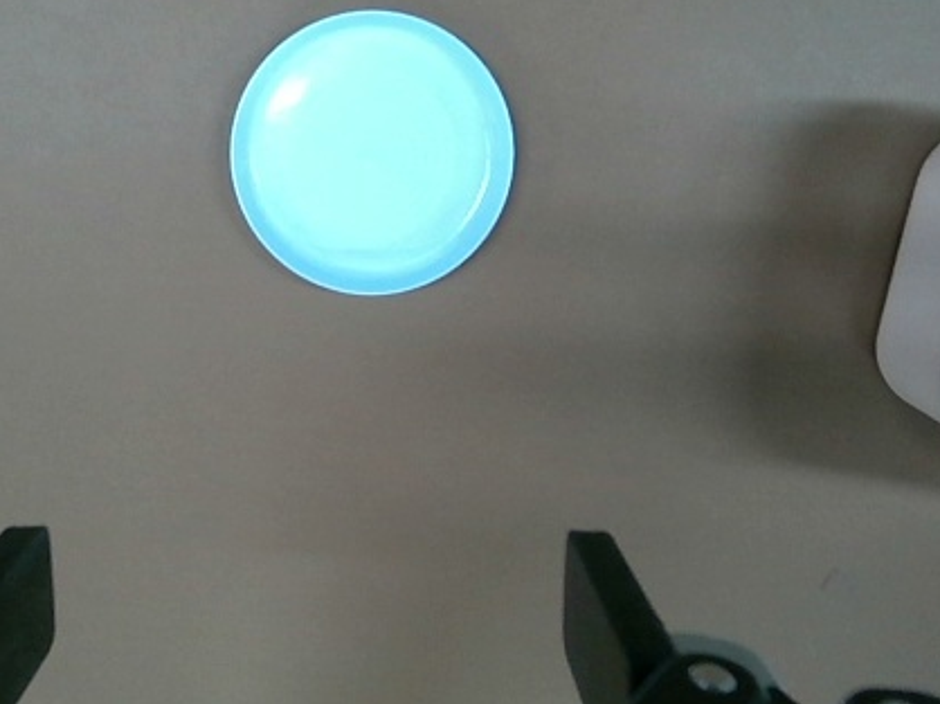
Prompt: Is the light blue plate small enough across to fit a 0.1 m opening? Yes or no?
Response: no

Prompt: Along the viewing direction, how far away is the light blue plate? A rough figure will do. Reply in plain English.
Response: Estimated at 0.59 m.

